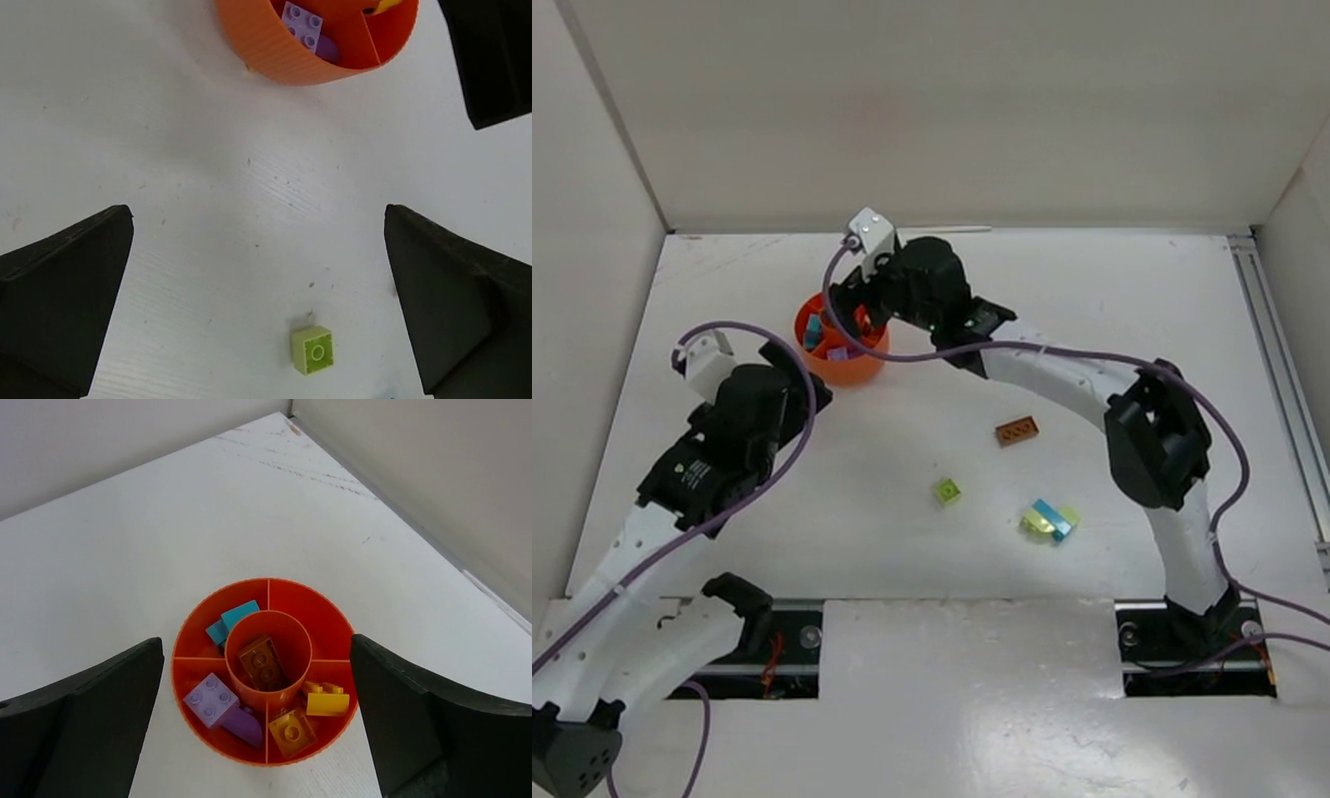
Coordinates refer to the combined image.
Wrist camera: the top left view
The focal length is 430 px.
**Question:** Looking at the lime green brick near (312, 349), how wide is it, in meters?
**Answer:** Around 0.037 m.

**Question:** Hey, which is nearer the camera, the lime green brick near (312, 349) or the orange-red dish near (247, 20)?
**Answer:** The orange-red dish.

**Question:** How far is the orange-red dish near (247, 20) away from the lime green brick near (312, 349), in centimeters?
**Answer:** Around 27.7 cm.

